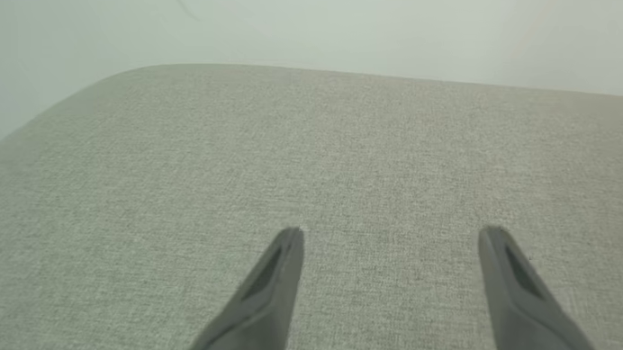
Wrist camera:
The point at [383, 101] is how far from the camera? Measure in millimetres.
375 millimetres
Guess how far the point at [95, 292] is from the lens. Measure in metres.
0.219 metres
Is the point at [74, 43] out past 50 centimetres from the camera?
yes
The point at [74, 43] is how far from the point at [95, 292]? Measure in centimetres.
59.9 centimetres
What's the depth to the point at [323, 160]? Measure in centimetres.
29.5 centimetres
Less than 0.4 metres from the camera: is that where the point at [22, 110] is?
no
